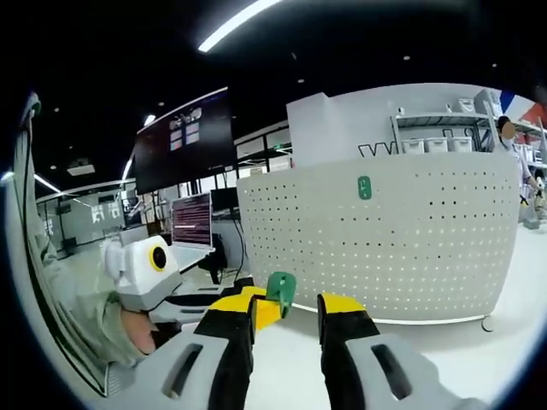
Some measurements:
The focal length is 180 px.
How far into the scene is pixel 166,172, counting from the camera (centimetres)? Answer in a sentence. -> Pixel 166,172 is at a depth of 66.2 cm.
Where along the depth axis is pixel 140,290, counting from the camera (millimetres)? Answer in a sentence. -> In camera coordinates, pixel 140,290 has a depth of 109 mm.
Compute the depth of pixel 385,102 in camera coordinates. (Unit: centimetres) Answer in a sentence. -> Pixel 385,102 lies at roughly 209.6 cm from the camera.
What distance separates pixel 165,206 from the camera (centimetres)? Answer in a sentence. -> From the lens, pixel 165,206 is about 393.7 cm away.
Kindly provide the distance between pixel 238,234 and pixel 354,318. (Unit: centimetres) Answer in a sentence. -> As the crow flies, pixel 238,234 to pixel 354,318 is 250.0 cm.
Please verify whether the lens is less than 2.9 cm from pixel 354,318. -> No
